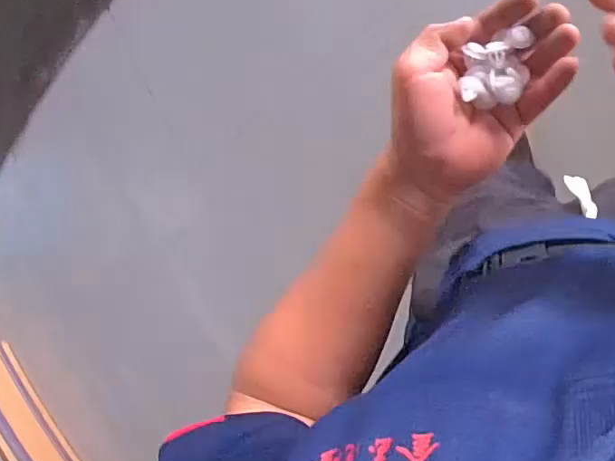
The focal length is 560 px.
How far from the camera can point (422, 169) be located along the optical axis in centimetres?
36.8

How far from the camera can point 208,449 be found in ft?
1.12

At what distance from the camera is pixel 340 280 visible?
0.39 metres

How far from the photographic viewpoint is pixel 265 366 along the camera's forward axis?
0.41 m

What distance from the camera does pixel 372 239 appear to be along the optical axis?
15.16 inches

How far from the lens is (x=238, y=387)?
424 millimetres

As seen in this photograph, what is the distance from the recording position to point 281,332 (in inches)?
16.00

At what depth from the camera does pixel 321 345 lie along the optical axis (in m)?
0.40
